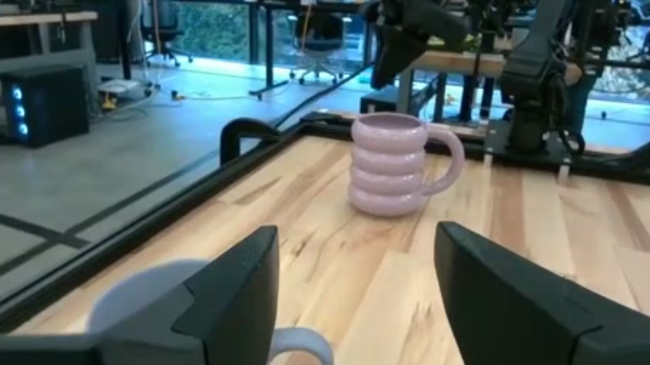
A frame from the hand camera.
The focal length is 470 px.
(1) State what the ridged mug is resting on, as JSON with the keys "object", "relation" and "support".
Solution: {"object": "ridged mug", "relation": "on", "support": "wooden tabletop"}
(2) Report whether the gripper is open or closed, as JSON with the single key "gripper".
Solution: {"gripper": "open"}
(3) Estimate how far the grey-blue mug at (142, 288) lies from the point at (234, 57) in the physical scene. Report lengths in m. Number only.
Solution: 5.03
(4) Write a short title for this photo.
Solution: Robot gripper above two mugs
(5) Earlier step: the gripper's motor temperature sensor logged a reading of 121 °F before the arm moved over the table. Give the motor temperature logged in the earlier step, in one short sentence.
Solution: The motor temperature logged was 121 °F.
(6) camera to the point at (219, 235) distance pls
Report lengths in m. Number only.
Solution: 0.49
(7) Estimate the camera's range to the grey-blue mug at (142, 288). Report lengths in m. Number only.
Solution: 0.25
(8) Range to the point at (120, 35)? Report lengths in m. Number only.
Solution: 3.73
